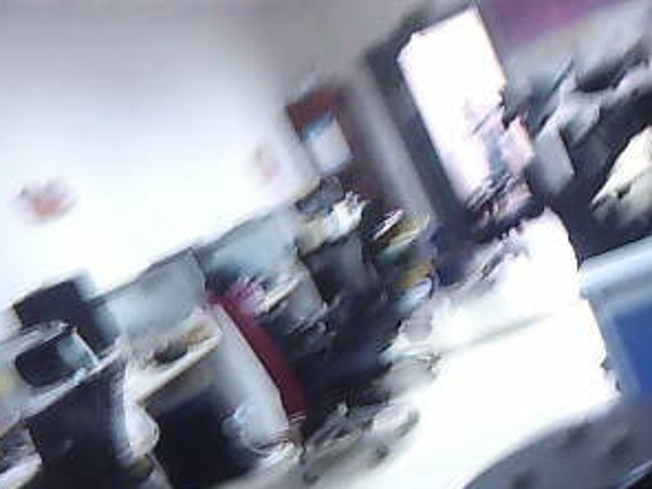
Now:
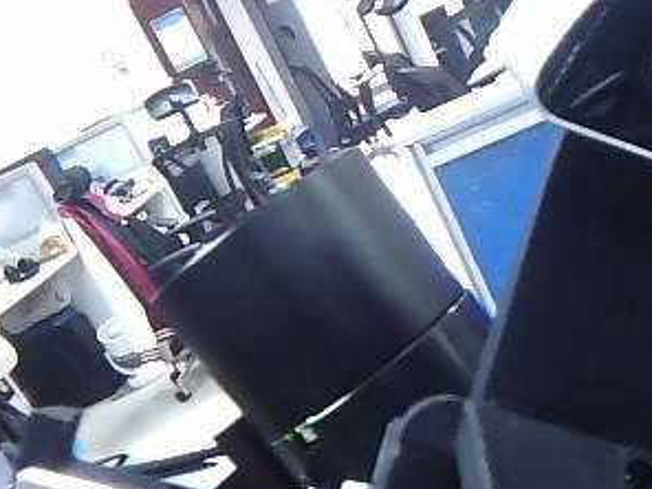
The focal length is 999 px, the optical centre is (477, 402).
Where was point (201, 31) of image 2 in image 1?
[350, 137]
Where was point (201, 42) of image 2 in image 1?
[349, 147]
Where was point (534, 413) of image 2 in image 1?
moved
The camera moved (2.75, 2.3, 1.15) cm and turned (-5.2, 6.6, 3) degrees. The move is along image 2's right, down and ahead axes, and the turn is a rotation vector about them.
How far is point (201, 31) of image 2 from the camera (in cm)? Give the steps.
Match in image 1: (350, 137)
Lens distortion: small
With the camera's turn undone = (350, 137) rotated by (5.2, -6.6, -3) degrees = (208, 40)
Disparity in y = 40 − 31 = 9 px, too small to triangulate
Depth by eye ≈ 515.7 cm
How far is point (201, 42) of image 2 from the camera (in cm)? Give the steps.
Match in image 1: (349, 147)
Lens distortion: small
With the camera's turn undone = (349, 147) rotated by (5.2, -6.6, -3) degrees = (208, 51)
Disparity in y = 51 − 42 = 9 px, too small to triangulate
Depth by eye ≈ 516.4 cm
